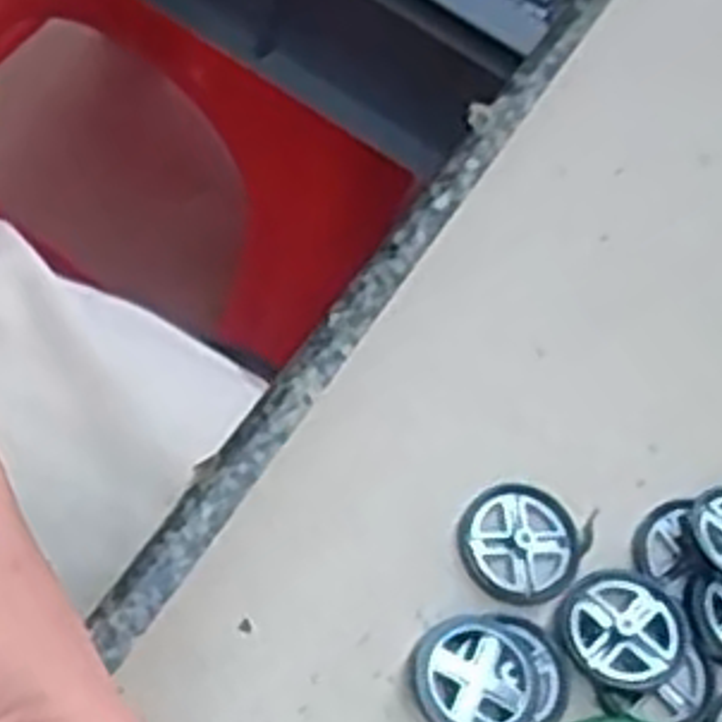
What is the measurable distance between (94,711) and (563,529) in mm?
134

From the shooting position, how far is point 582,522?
12.91 inches

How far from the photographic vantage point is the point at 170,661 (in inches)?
11.53

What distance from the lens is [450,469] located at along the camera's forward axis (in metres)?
0.328

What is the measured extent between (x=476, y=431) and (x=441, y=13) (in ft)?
0.909

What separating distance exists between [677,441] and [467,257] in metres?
0.069

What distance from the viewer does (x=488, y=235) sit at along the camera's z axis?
36.1cm

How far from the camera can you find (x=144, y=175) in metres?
1.129

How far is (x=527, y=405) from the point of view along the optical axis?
0.341 m

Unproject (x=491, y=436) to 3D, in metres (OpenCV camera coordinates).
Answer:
(0.031, 0.018, 0.332)

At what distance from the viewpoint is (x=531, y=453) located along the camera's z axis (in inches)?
13.13

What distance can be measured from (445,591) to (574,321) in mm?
82

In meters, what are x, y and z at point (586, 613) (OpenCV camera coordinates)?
(0.050, 0.057, 0.317)

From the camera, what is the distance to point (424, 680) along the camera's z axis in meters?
0.298

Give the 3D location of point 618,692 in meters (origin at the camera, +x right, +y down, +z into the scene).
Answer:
(0.056, 0.073, 0.310)

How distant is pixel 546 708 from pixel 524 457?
2.35 inches

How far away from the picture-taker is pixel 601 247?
37.0 centimetres

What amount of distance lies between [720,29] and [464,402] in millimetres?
153
